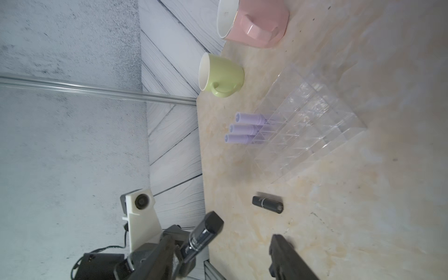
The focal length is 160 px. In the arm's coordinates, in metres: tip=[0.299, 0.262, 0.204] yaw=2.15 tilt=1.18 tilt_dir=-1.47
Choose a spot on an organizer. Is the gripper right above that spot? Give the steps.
Organizer: at (311, 123)
Going straight down, the gripper lands at: (377, 197)
Offset right in the image ≈ -0.076 m
Offset up in the image ≈ 0.086 m
Image right, in the arm's axes = (cos(yaw), sin(yaw)) = (cos(2.15), sin(2.15)) = (-0.547, 0.837)
Image up, in the arm's axes = (-sin(yaw), cos(yaw)) = (-0.837, -0.547)
Move = offset right * image right + offset up * image up = -0.076 * (-0.547, 0.837) + 0.086 * (-0.837, -0.547) = (-0.030, -0.111) m
Goal = tip + move = (0.299, 0.262) + (-0.030, -0.111) = (0.269, 0.151) m
Distance to move = sqrt((-0.030)^2 + (-0.111)^2) = 0.115 m
Lined up (within 0.02 m)? 0.115 >= 0.02, so no
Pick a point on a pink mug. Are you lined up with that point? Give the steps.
Pink mug: at (252, 21)
Going straight down, the gripper lands at: (377, 197)
Offset right in the image ≈ -0.115 m
Offset up in the image ≈ 0.227 m
Image right, in the arm's axes = (cos(yaw), sin(yaw)) = (cos(2.15), sin(2.15)) = (-0.547, 0.837)
Image up, in the arm's axes = (-sin(yaw), cos(yaw)) = (-0.837, -0.547)
Move = offset right * image right + offset up * image up = -0.115 * (-0.547, 0.837) + 0.227 * (-0.837, -0.547) = (-0.127, -0.220) m
Goal = tip + move = (0.299, 0.262) + (-0.127, -0.220) = (0.172, 0.042) m
Distance to move = sqrt((-0.127)^2 + (-0.220)^2) = 0.254 m
Lined up (within 0.02 m)? 0.254 >= 0.02, so no
